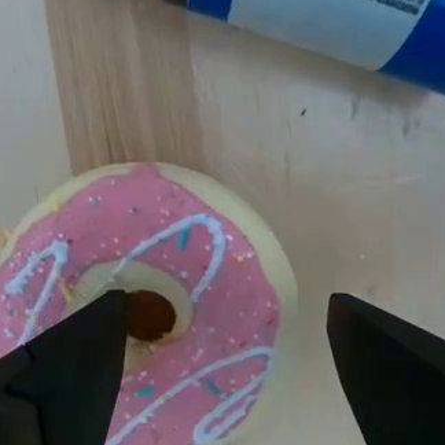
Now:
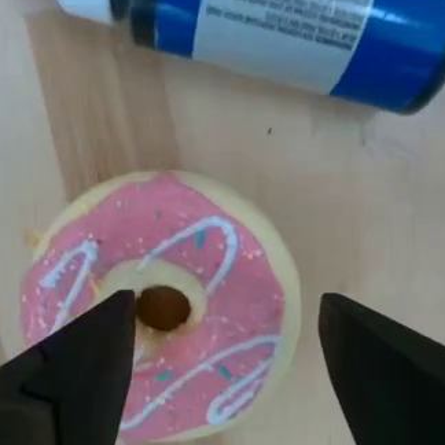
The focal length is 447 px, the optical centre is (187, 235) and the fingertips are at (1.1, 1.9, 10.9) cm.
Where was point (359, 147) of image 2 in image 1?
[400, 136]
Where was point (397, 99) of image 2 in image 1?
out of view
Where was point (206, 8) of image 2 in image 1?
out of view
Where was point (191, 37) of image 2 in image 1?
out of view
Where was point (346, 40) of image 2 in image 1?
[413, 1]
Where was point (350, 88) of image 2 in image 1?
[405, 65]
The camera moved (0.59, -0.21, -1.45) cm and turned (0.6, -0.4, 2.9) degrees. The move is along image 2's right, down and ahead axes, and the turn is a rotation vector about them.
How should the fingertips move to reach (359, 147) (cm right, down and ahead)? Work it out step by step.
Same point in image 1: (400, 136)
Lens distortion: small
Corrected for the turn = (400, 136) rotated by (-0.6, 0.4, -2.9) degrees = (398, 130)
Parallax in x = 398 - 359 = 39 px
Pixels from centre = 398 - 187 = 211 px
Depth = (focal length * move right - pixels from centre * move ahead) / parallax = (447 * 0.59 - 211 * (-1.45)) / 39 = (263.73 - (-305.95)) / 39 = 569.68 / 39 = 14.6 cm
Right of the camera = (x - centre x) * depth / focal length = (359 - 187) * 14.6 / 447 = 5.6 cm
Down from the camera = (y - centre y) * depth / focal length = (147 - 235) * 14.6 / 447 = -2.9 cm
Offset = (right, down, depth) - fingertips = (5.6, -2.9, 14.6) - (1.1, 1.9, 10.9) = (4.5, -4.8, 3.7) cm
Between the fingers? no
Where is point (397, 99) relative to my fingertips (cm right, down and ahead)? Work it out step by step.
Same point in image 1: out of view, so can't triangulate
Depth ≈ 11.1 cm
Right of the camera = (x - centre x) * depth / focal length = (397 - 187) * 11.1 / 447 = 5.2 cm
Down from the camera = (y - centre y) * depth / focal length = (99 - 235) * 11.1 / 447 = -3.4 cm
Offset = (right, down, depth) - fingertips = (5.2, -3.4, 11.1) - (1.1, 1.9, 10.9) = (4.1, -5.3, 0.2) cm
Between the fingers? no
